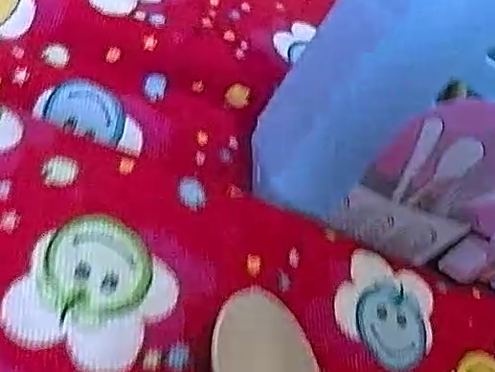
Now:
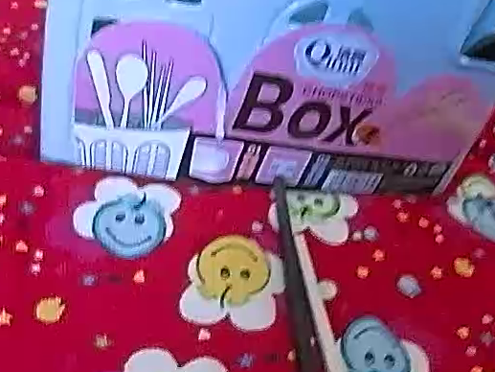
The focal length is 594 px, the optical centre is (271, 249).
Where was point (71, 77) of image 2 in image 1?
[386, 134]
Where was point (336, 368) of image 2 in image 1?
out of view
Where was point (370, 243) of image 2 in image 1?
out of view
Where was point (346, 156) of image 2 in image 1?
out of view
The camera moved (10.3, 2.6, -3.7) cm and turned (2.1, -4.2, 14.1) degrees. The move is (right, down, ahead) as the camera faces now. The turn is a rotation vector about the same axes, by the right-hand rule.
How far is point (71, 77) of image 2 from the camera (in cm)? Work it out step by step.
Same point in image 1: (386, 134)
Lens distortion: too large to triangulate
Estimated depth ≈ 19.1 cm
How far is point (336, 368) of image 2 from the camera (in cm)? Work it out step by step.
Same point in image 1: out of view, so can't triangulate
Estimated depth ≈ 18.8 cm
